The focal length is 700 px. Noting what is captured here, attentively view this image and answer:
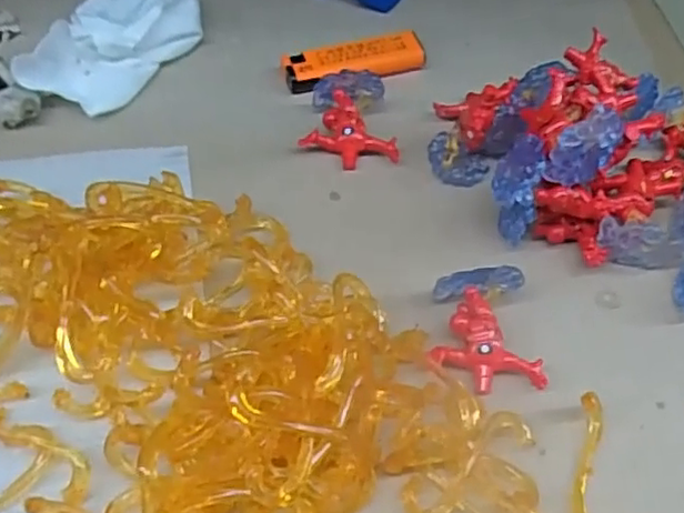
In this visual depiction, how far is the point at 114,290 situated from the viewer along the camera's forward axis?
0.895ft

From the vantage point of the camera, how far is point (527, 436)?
266 mm

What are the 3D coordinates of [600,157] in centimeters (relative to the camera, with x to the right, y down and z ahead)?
(11.3, -4.3, 30.1)

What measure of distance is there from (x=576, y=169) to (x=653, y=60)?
0.171 m

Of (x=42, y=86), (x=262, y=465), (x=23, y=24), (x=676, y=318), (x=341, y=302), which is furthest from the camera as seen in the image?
(x=23, y=24)

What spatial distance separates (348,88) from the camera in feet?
1.217

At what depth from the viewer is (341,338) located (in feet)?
0.898

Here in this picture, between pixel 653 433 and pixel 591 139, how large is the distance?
12.4 centimetres

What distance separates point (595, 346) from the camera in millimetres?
301

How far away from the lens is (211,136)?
41.5 centimetres

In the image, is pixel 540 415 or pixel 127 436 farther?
pixel 540 415

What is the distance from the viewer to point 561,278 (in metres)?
0.320

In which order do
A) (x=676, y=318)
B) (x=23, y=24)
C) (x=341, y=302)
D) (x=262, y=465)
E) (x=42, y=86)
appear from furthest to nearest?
(x=23, y=24) → (x=42, y=86) → (x=676, y=318) → (x=341, y=302) → (x=262, y=465)

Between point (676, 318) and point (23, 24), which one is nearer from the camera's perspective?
point (676, 318)

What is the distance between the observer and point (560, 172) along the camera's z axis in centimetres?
29.8

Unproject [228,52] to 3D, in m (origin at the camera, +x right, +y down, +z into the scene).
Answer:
(-0.067, -0.121, 0.421)

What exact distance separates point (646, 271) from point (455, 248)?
90 millimetres

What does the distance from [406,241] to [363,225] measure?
0.023 meters

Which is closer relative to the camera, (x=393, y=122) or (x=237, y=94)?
(x=393, y=122)

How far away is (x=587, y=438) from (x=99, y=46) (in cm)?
31.5

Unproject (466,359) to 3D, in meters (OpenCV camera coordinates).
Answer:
(0.051, 0.042, 0.286)

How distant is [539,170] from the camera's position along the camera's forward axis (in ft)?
0.970

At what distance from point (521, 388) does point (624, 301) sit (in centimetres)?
7.0
